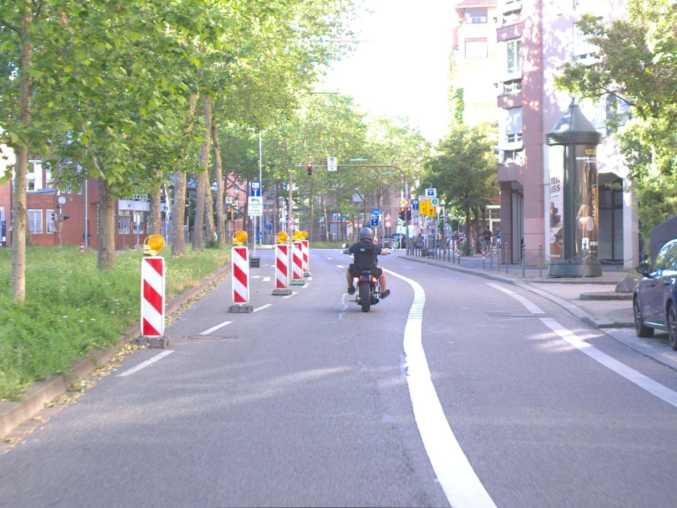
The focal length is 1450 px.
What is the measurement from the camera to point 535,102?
185 ft

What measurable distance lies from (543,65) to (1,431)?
47.7 meters

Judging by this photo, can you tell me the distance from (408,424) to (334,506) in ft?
11.6

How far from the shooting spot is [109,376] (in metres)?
15.0

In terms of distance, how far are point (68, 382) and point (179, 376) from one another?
2.29 metres

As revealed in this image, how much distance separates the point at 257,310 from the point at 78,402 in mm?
14043

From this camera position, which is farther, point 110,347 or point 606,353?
point 606,353

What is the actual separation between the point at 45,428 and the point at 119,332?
20.8 ft

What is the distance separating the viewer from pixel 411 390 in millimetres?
13948

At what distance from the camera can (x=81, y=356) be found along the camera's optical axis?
14.5 m

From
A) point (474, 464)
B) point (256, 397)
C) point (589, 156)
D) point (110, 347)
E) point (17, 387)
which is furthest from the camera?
point (589, 156)

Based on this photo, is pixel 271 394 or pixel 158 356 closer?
pixel 271 394

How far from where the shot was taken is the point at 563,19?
2155 inches

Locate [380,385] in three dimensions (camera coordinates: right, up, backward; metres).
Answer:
(0.41, -1.29, -14.38)

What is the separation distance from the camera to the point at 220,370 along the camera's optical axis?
15688 mm

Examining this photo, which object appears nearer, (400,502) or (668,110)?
(400,502)

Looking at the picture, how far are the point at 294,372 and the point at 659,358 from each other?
5.10 metres

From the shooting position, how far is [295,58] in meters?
54.6

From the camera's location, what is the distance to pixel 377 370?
52.5 ft

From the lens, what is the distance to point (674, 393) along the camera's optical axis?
14073 millimetres

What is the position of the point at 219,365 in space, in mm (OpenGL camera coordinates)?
(-1332, -1241, -16265)

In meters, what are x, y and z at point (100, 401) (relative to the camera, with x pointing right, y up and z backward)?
(-2.11, -1.30, -12.85)

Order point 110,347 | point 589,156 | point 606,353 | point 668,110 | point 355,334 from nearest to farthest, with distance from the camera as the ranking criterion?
point 110,347 < point 606,353 < point 355,334 < point 668,110 < point 589,156
